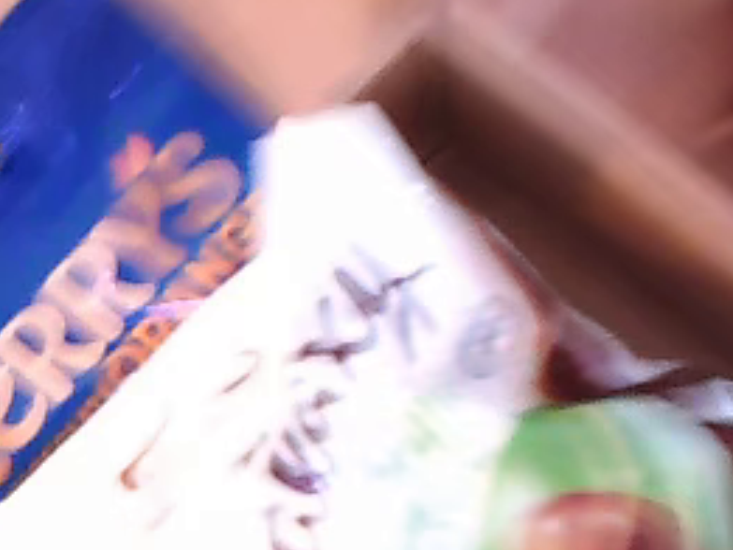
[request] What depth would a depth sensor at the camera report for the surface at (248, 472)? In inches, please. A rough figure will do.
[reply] approximately 8 inches
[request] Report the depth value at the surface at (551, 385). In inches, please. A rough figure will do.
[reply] approximately 8 inches
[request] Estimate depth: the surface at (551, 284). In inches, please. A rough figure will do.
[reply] approximately 11 inches
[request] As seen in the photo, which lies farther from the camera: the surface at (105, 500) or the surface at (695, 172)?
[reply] the surface at (695, 172)
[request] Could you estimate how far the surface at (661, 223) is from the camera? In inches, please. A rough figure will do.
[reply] approximately 9 inches
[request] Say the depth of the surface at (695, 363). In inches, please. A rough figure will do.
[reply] approximately 11 inches
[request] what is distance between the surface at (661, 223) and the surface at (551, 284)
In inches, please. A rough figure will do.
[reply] approximately 2 inches
